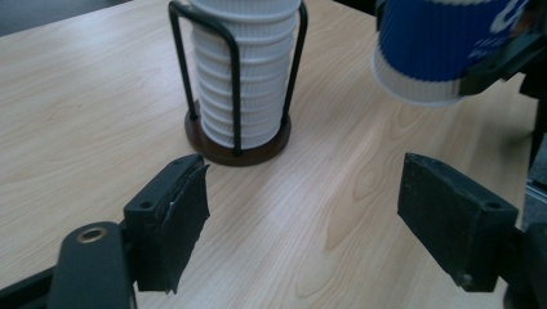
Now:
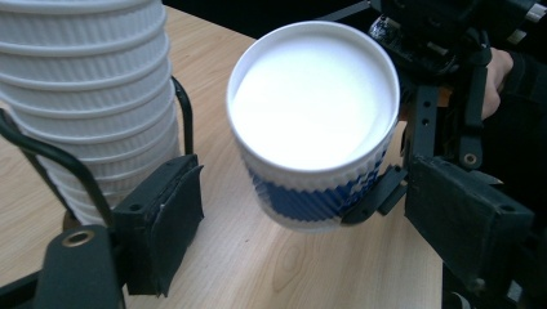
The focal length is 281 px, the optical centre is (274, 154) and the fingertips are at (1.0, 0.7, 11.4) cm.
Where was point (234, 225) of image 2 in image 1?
[320, 144]
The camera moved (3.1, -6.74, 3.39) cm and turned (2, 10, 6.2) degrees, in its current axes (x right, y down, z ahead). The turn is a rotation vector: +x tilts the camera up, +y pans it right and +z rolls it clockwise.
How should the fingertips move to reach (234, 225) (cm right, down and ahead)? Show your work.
In image 1: (320, 144)
Lens distortion: small
Without the rotation = (320, 144) rotated by (-2, -10, -6.2) degrees = (270, 152)
Disparity in y = 152 - 225 = -73 px
Pixels from centre = 152 - 154 = -2 px
Depth = (focal length * move down - pixels from centre * move ahead) / disparity = (281 * (-6.74) - (-2) * 3.39) / (-73) = (-1893.94 - (-6.78)) / (-73) = -1887.16 / (-73) = 25.9 cm
Right of the camera = (x - centre x) * depth / focal length = (234 - 274) * 25.9 / 281 = -3.7 cm
Down from the camera = (y - centre y) * depth / focal length = (225 - 154) * 25.9 / 281 = 6.5 cm
From the fingertips = (right, down, depth) - fingertips = (-3.7, 6.5, 25.9) - (1.0, 0.7, 11.4) = (-4.7, 5.8, 14.5) cm
Between the fingers? no
